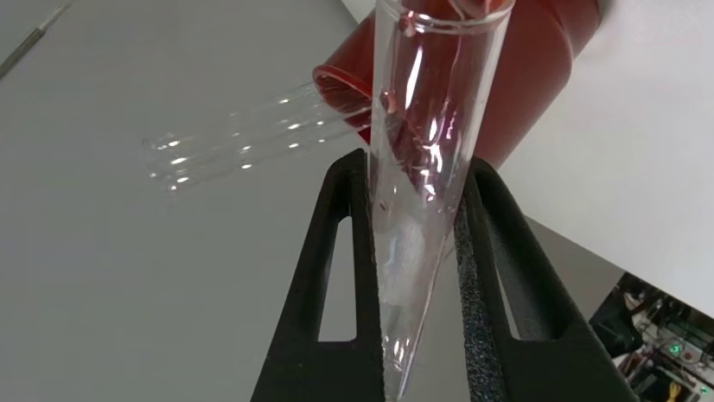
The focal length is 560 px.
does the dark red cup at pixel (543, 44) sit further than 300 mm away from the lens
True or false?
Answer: false
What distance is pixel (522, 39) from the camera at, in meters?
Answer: Looks like 0.195 m.
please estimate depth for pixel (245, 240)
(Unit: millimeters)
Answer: 454 mm.
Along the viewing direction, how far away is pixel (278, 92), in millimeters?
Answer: Its depth is about 417 mm.
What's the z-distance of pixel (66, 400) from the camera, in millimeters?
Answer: About 421 mm from the camera.
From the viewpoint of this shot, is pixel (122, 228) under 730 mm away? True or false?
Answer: true
